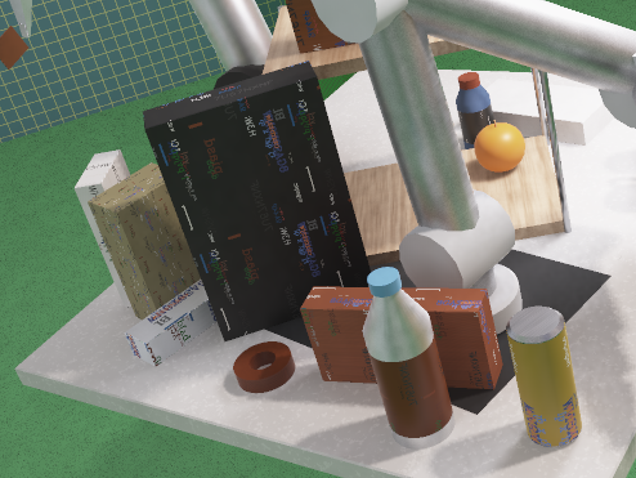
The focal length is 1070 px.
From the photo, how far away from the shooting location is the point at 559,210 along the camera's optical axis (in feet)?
4.339

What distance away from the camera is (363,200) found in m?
1.469

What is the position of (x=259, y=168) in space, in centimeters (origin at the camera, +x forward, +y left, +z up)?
(119.6, 6.5, 7.9)

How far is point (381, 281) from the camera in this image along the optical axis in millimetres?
983

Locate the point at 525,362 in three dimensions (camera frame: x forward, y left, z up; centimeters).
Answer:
(96.0, -18.7, -11.1)

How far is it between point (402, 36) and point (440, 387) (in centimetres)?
34.1

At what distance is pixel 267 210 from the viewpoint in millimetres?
1223

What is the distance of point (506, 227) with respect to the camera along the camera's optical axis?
1.158 metres

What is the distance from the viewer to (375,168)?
153.9 centimetres

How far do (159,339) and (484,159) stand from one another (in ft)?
1.590

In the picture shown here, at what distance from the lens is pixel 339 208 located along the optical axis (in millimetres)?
1238

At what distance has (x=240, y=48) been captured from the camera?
149.0 centimetres

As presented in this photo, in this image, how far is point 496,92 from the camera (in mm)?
1602

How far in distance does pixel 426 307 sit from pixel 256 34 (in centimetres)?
57.7

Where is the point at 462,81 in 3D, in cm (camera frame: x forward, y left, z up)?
(148.9, -20.2, 21.9)
